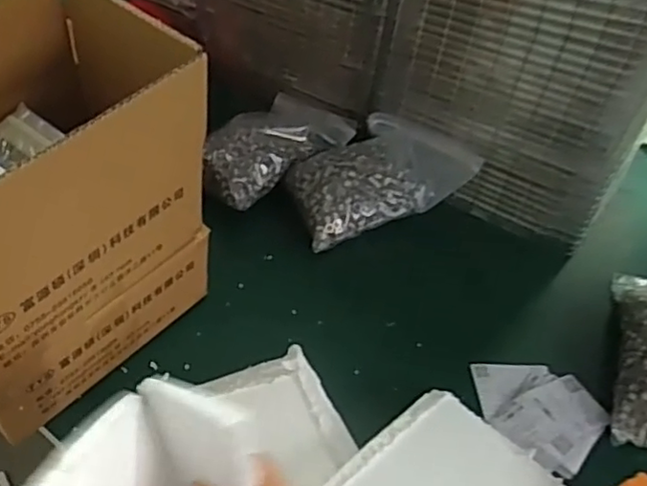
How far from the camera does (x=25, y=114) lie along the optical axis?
1.789 ft

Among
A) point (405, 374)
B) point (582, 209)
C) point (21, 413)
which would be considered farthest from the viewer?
point (582, 209)

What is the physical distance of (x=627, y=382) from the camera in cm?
69.5

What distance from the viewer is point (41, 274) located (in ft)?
1.46

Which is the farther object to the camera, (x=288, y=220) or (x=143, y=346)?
(x=288, y=220)

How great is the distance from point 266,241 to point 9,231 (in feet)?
1.39

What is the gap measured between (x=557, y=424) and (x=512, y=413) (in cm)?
4.1

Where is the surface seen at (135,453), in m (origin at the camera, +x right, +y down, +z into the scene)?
(-0.121, 0.136, 0.391)

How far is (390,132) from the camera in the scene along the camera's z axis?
2.912 ft

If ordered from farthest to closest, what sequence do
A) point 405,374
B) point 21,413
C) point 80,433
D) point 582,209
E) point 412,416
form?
point 582,209
point 405,374
point 412,416
point 21,413
point 80,433

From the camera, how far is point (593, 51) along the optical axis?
707mm

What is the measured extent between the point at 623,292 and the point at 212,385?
0.48m

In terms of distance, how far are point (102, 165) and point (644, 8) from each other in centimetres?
50.3

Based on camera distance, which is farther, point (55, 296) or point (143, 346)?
point (143, 346)

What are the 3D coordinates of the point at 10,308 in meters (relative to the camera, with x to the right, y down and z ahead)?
(-0.228, 0.046, 0.435)

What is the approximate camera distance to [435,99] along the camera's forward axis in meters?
0.83

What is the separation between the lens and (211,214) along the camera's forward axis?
0.79 meters

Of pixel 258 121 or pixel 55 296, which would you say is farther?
pixel 258 121

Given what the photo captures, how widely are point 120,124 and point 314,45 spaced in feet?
1.64

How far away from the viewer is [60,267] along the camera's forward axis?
1.510ft

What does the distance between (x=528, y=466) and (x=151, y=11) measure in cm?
85.6

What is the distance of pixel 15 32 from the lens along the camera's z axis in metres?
0.54

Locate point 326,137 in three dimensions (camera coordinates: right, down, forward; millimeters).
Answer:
(-2, -133, 871)
